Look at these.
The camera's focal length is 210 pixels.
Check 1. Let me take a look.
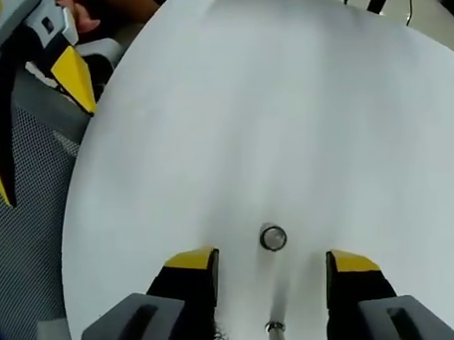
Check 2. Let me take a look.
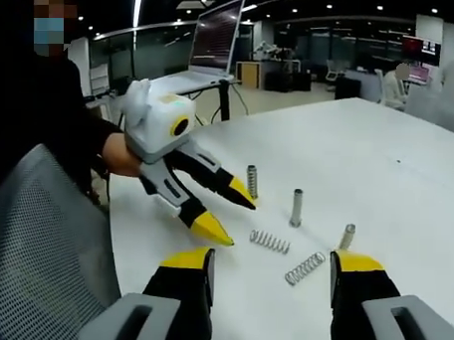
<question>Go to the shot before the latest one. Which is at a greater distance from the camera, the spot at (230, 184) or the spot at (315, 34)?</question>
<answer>spot at (315, 34)</answer>
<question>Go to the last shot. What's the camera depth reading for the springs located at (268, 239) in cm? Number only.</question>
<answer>26.0</answer>
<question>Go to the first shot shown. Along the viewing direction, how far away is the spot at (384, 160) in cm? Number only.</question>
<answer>16.3</answer>
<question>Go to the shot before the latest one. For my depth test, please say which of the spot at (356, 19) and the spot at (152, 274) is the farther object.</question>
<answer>spot at (356, 19)</answer>
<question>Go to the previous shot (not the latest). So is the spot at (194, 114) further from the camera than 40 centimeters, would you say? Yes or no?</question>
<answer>No.</answer>
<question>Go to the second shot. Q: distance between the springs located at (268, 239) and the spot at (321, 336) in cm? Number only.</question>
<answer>14.2</answer>
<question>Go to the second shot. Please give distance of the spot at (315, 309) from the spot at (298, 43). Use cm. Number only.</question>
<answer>578.8</answer>
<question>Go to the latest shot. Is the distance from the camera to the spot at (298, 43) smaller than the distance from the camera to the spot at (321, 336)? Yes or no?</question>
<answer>No.</answer>
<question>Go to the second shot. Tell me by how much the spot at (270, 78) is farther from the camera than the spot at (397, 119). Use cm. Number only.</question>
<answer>381.4</answer>
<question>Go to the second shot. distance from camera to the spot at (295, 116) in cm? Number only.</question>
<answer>68.4</answer>
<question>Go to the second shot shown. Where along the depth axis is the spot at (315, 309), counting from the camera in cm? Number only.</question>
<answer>16.6</answer>
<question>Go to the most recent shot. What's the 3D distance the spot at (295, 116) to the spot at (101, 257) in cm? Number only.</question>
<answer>68.1</answer>
